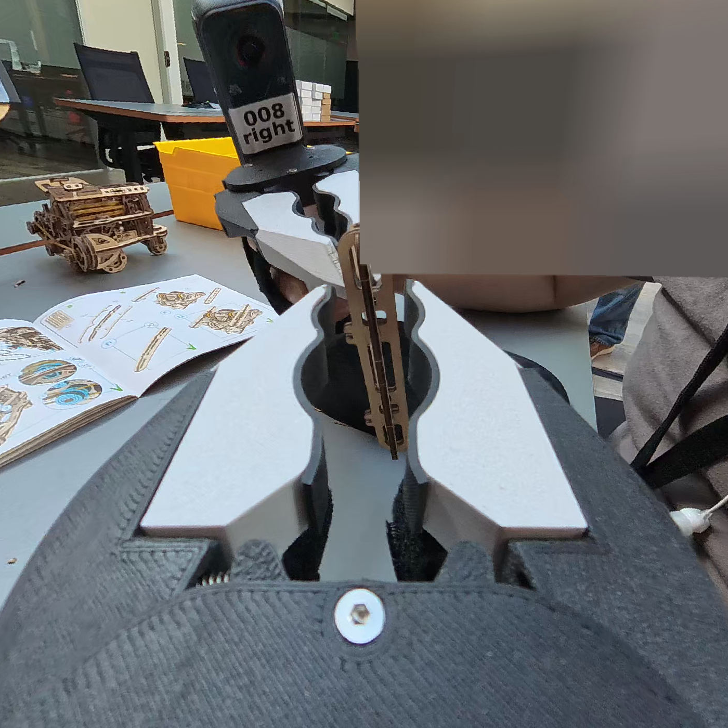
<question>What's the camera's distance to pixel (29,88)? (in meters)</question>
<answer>3.520</answer>
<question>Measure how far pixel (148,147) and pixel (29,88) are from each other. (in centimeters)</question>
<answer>212.4</answer>
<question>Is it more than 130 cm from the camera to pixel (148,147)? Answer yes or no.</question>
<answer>yes</answer>
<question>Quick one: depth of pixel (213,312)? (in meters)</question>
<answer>0.366</answer>
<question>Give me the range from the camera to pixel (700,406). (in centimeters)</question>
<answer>22.8</answer>
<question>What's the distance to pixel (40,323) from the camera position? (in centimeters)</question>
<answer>33.1</answer>
